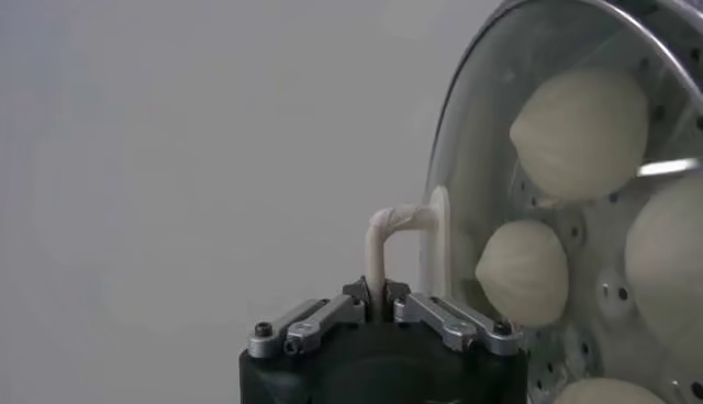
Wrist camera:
Distance from the surface at (x=110, y=253) to the surface at (x=122, y=337)?
0.113 m.

Distance from the surface at (x=352, y=104) to the surface at (x=308, y=191)?
0.147 m.

Distance from the surface at (x=623, y=301) to the surface at (x=357, y=155)?
0.380 m.

Tell me the distance from the camera to the surface at (x=357, y=155).
0.533 m.

Where along the depth axis is the surface at (x=352, y=104), counting from the camera?
0.543 m.

